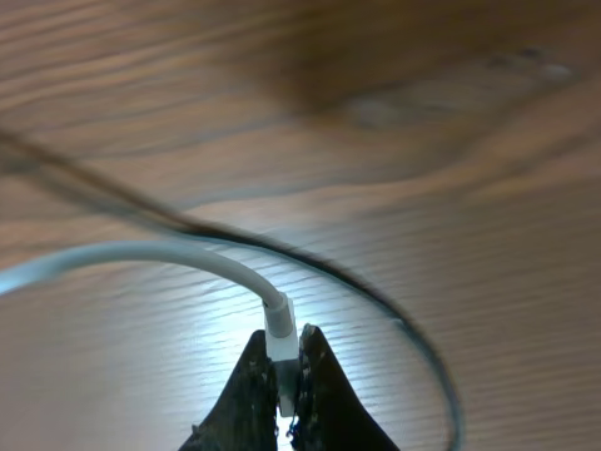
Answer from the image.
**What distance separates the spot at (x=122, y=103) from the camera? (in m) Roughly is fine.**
About 0.17 meters.

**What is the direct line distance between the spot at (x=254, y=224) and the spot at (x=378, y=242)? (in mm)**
They're about 54 millimeters apart.

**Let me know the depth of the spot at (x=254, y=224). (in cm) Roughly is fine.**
Looks like 18 centimeters.

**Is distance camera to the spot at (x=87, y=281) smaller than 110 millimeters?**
No.

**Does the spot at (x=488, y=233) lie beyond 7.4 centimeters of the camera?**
Yes.

